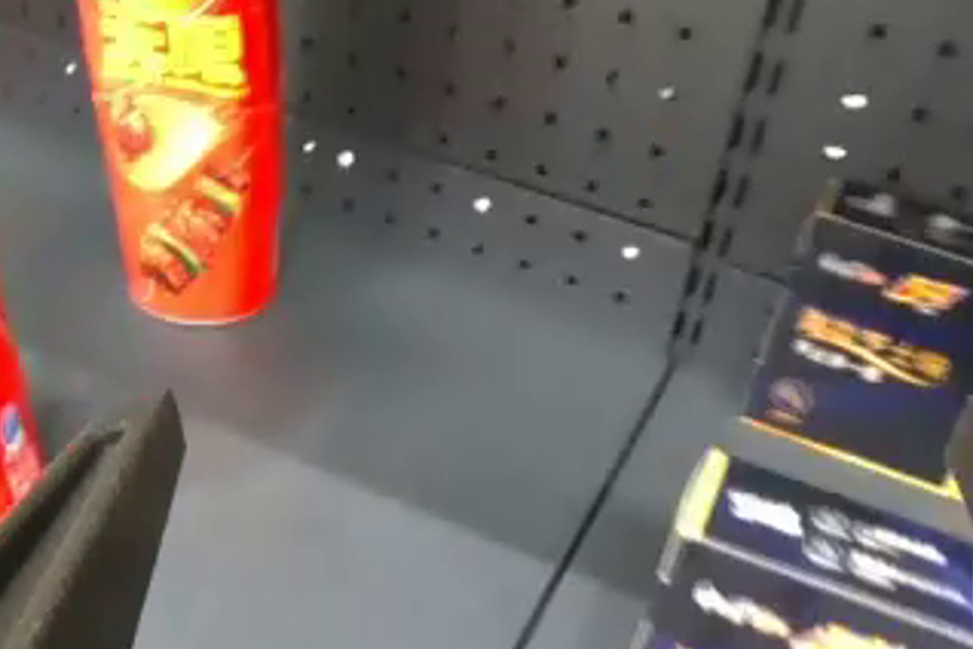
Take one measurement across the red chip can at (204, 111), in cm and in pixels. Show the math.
Physical size ≈ 7.1 cm
Opposite edges: (97, 117), (280, 107)
Size in pixels = √((280 − 97)² + (117 − 107)²) = 183 px
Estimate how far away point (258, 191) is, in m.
0.414
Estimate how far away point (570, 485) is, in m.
0.408
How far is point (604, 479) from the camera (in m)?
0.414
